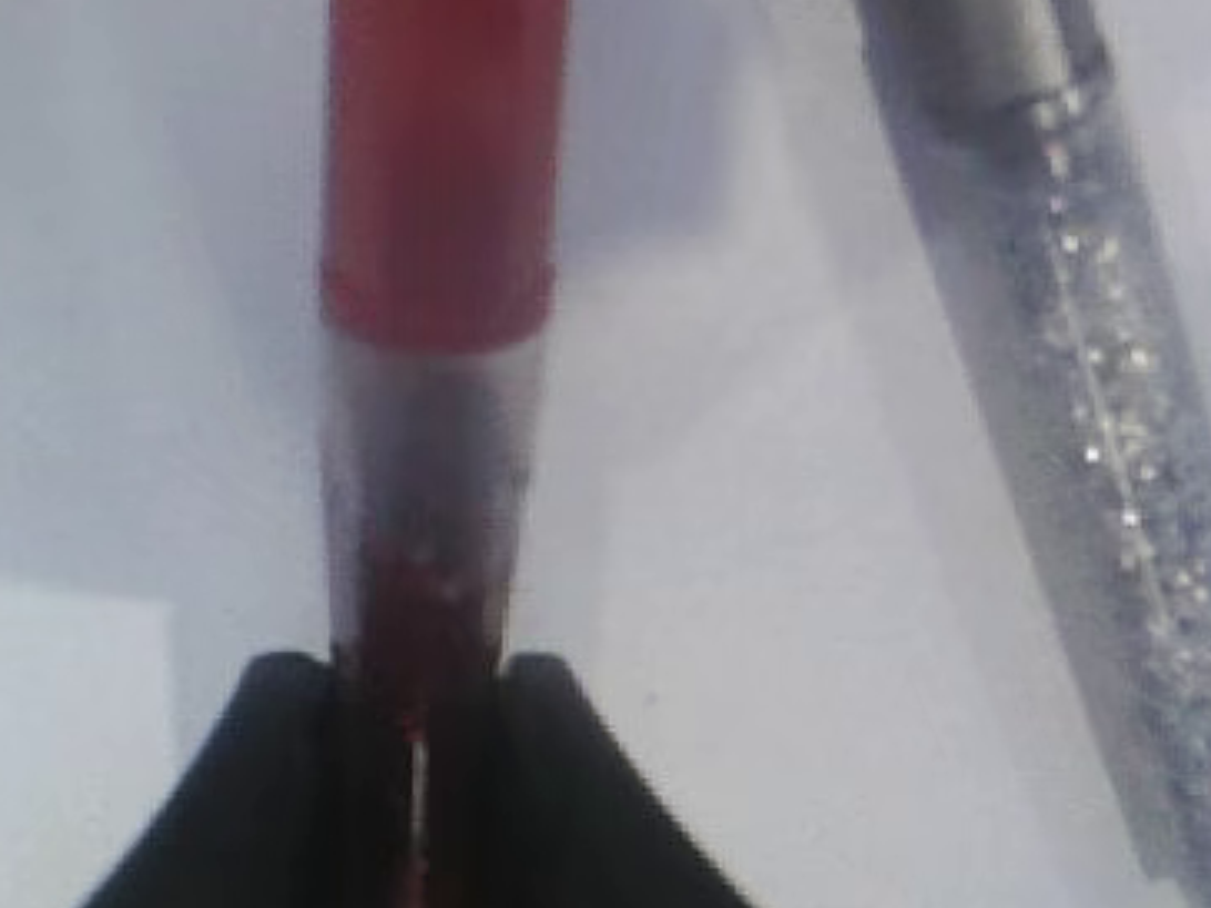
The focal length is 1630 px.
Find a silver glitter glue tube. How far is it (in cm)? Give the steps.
Pixel: (1059, 234)
Opposite edges: (958, 344), (1172, 282)
Size in the image = sqrt((1172 - 958)^2 + (344 - 282)^2) = 223 px
Real size: about 1.8 cm
Distance from the camera = focal length * real size / size in the image = 1630 * 1.8 / 223 = 13.2 cm
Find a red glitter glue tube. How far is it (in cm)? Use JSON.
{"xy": [450, 98], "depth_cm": 8.7}
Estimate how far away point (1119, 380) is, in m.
0.133
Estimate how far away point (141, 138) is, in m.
0.126
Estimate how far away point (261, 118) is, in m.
0.127
